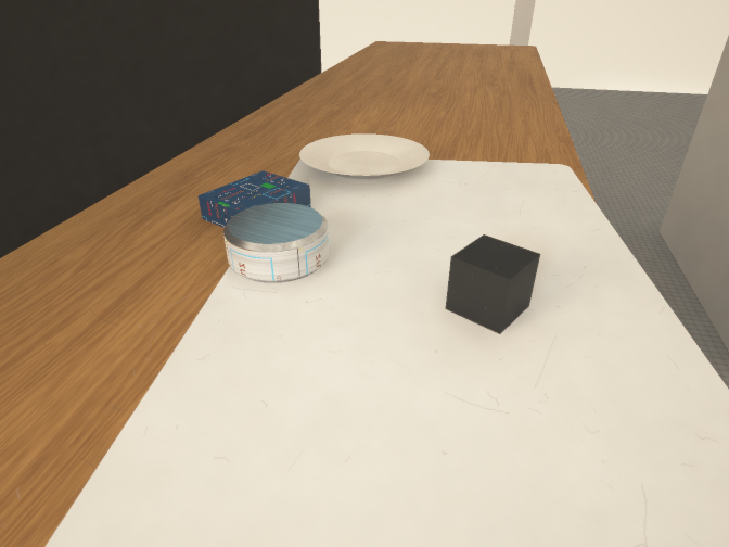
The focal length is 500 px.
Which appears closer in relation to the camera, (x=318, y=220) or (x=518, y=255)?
(x=518, y=255)

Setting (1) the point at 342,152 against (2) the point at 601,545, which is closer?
(2) the point at 601,545

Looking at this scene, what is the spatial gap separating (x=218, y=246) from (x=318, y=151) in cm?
24.4

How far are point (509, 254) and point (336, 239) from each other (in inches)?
6.69

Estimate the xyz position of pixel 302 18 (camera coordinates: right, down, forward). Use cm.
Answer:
(-19.5, -79.0, 153.5)

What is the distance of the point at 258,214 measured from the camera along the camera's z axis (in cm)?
41.9

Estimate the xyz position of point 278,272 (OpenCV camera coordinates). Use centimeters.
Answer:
(-6.7, -0.1, 38.3)

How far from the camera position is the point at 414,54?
4.631ft

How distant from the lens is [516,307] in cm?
34.5

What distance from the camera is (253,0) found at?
47.92 inches

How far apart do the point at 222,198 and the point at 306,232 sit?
0.416ft

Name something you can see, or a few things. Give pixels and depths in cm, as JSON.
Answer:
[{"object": "cube", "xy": [491, 282], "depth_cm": 32.5}, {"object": "box", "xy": [251, 195], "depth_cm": 47.5}, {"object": "can", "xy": [277, 242], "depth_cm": 37.6}, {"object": "plate", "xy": [363, 155], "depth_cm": 64.5}]

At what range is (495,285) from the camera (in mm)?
325

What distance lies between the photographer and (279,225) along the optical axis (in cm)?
40.1

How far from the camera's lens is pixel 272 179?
0.512m

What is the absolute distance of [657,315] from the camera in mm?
358

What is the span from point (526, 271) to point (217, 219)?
29.1 cm
